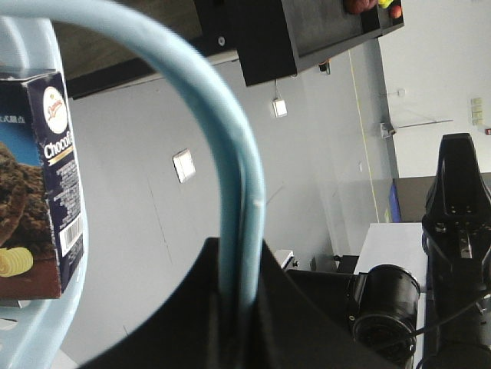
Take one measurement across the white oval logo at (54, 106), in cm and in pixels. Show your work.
Physical size ≈ 2.2 cm
Opposite edges: (52, 87), (57, 133)
Size in the image = √((57 - 52)² + (133 - 87)²) = 46 px
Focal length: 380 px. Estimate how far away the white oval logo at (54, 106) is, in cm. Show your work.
Depth = focal length · physical size / size in the image = 380 · 2.2 / 46 = 18.2 cm
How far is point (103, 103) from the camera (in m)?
1.224
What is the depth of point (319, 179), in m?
3.029
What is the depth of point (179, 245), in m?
1.482
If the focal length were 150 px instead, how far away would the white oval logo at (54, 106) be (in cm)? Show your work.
Depth = focal length · physical size / size in the image = 150 · 2.2 / 46 = 7.2 cm
